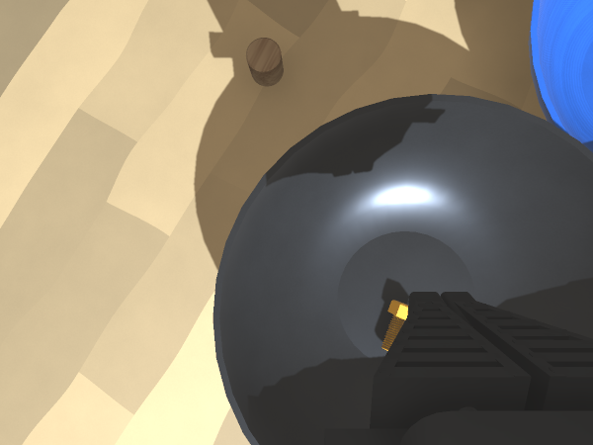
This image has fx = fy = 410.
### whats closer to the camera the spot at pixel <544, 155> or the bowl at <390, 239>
The spot at pixel <544, 155>.

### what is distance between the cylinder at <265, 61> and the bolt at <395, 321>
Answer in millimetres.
160 mm.

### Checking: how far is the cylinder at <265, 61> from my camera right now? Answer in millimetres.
226 mm.

